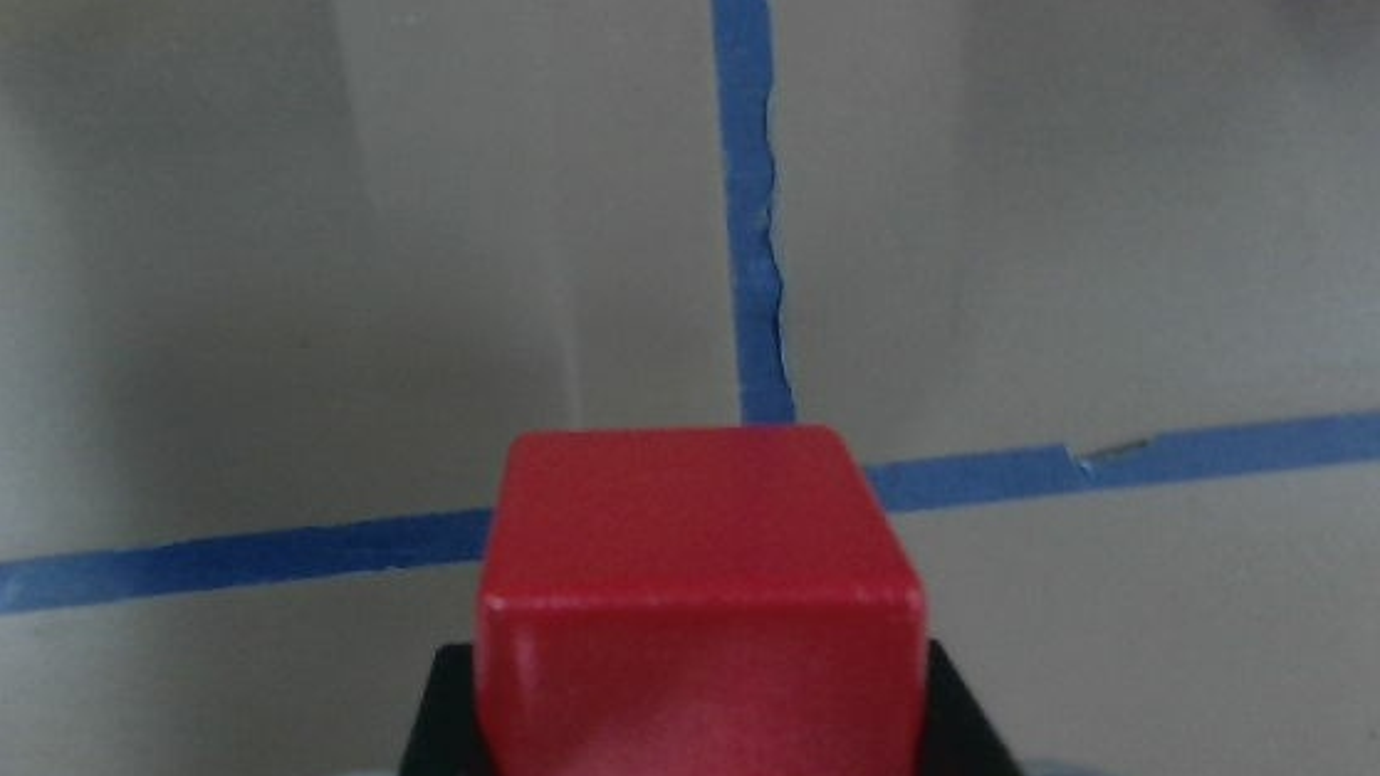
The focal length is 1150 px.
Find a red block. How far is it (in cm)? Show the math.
Location: (701, 648)
Edge pixels: (478, 654), (923, 654)
Apparent size = 923 - 478 = 445 px
Actual size ≈ 5.1 cm
Depth = focal length · actual size / apparent size = 1150 · 5.1 / 445 = 13.2 cm
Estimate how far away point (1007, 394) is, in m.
0.209
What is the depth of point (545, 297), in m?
0.202
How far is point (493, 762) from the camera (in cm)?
13.2
